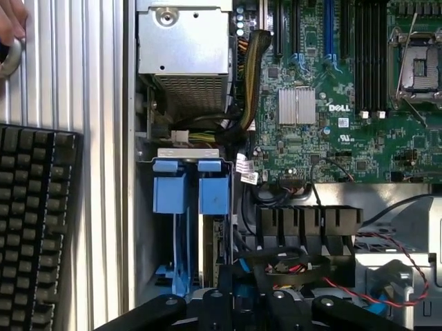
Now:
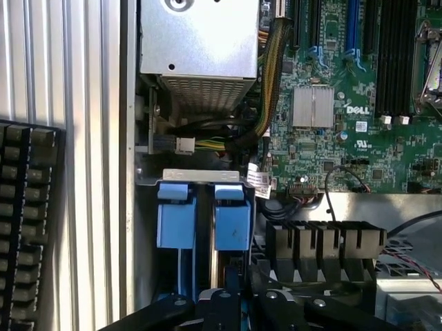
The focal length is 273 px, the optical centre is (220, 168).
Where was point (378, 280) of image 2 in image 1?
[357, 254]
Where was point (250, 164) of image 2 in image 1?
[238, 154]
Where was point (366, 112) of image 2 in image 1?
[347, 109]
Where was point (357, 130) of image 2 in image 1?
[339, 126]
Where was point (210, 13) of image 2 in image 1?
[191, 26]
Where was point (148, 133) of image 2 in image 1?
[147, 122]
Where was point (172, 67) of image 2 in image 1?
[162, 68]
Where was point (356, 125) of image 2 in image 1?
[338, 122]
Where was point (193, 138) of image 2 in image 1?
[187, 131]
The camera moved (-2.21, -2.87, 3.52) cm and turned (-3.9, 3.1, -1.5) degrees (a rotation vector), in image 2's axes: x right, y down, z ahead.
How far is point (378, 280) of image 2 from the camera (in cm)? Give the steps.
In image 1: (357, 254)
Lens distortion: small
Without the rotation = (357, 254) rotated by (3.9, -3.1, 1.5) degrees = (335, 235)
Parallax in y = 235 - 280 = -45 px
Pixels from centre = 235 - 168 = 67 px
Depth = (focal length * move down - pixels from centre * move ahead) / parallax = (273 * (-2.87) - 67 * 3.52) / (-45) = (-783.51 - 235.84) / (-45) = -1019.35 / (-45) = 22.7 cm
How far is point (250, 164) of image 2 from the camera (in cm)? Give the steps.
In image 1: (238, 154)
Lens distortion: small
Without the rotation = (238, 154) rotated by (3.9, -3.1, 1.5) degrees = (224, 136)
Parallax in y = 136 - 164 = -28 px
Pixels from centre = 136 - 168 = -32 px
Depth = (focal length * move down - pixels from centre * move ahead) / parallax = (273 * (-2.87) - (-32) * 3.52) / (-28) = (-783.51 - (-112.64)) / (-28) = -670.87 / (-28) = 24.0 cm
